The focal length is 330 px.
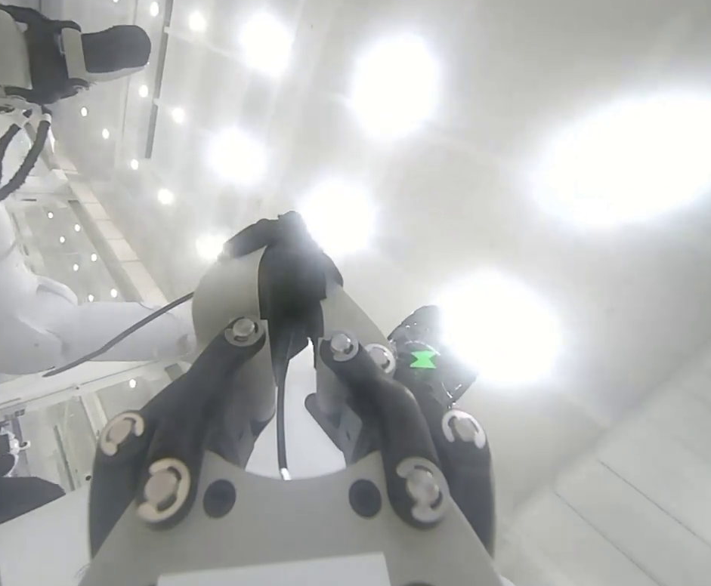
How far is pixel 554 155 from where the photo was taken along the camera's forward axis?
3.466 m

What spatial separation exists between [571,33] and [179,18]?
501.3 cm

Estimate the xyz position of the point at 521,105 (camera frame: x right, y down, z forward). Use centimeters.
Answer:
(157.3, -185.2, 340.7)

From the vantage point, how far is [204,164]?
474.4cm

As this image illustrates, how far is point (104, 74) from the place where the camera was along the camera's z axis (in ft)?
0.531

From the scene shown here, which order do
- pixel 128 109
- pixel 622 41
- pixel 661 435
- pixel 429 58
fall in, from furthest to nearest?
pixel 128 109
pixel 661 435
pixel 429 58
pixel 622 41

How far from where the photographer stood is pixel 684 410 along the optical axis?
4.200 m

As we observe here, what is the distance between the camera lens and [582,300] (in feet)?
12.837

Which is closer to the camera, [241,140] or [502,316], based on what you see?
[502,316]

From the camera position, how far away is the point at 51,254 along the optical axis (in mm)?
4808

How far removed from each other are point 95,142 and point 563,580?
9591mm

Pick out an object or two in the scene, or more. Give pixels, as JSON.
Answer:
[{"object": "black zip tie", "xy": [280, 422]}]

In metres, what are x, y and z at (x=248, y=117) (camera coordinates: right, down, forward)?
(-1.519, -2.499, 4.333)

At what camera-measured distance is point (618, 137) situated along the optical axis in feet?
10.904

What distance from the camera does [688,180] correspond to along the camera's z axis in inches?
131.28

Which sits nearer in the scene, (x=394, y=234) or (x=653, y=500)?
(x=394, y=234)

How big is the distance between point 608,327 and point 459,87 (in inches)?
113.27

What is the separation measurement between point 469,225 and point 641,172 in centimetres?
144.1
